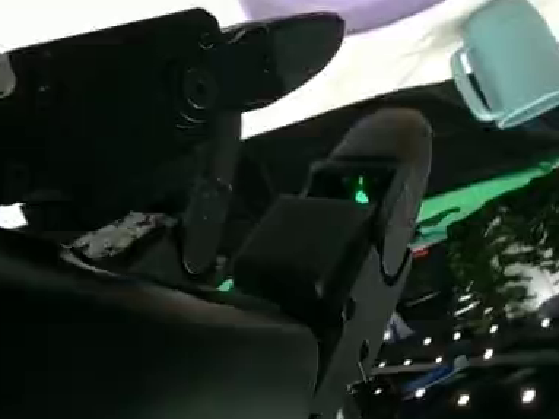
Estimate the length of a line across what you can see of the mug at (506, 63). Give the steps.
Real size ≈ 9.1 cm
Opposite edges: (459, 92), (552, 36)
Size in the image = √((552 − 459)² + (92 − 36)²) = 109 px
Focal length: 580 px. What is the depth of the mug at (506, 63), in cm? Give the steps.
Distance from the camera = focal length × real size ÷ size in the image = 580 × 9.1 ÷ 109 = 48.4 cm
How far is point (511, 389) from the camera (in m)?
5.229
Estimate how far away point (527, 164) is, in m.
1.050
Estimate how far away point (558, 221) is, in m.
4.177
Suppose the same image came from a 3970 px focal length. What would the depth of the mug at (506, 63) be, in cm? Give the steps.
Distance from the camera = focal length × real size ÷ size in the image = 3970 × 9.1 ÷ 109 = 331.4 cm
